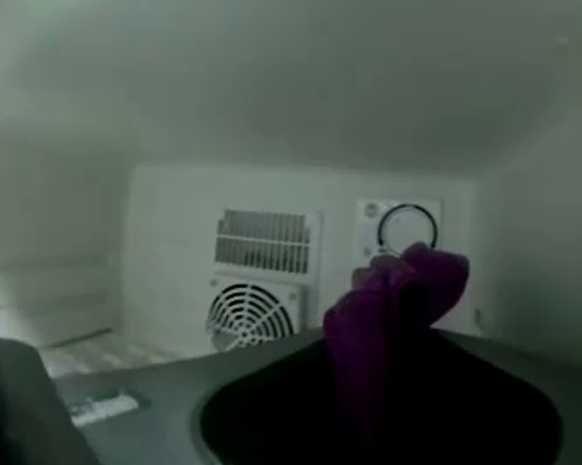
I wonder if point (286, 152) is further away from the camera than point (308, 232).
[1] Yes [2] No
2
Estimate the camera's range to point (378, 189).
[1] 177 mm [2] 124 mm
1
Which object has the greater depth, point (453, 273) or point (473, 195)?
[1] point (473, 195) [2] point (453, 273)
1
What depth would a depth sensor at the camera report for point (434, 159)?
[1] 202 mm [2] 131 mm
2
